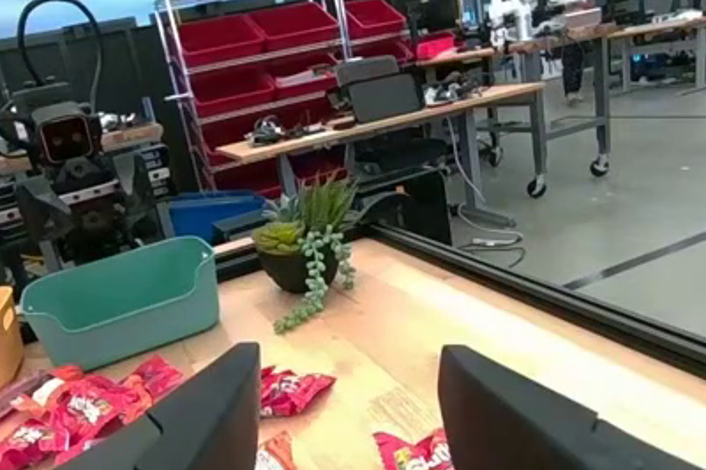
> What direction, left or right, puts the gripper in line with the red packet located at (415,463)?
Right.
> Using the camera on my hand, how far up or down is the red packet located at (415,463) from where I point?
6.8 inches down.
> How far is the red packet located at (415,463) beyond where the jaws currently end, along the gripper axis?
7.0 inches.
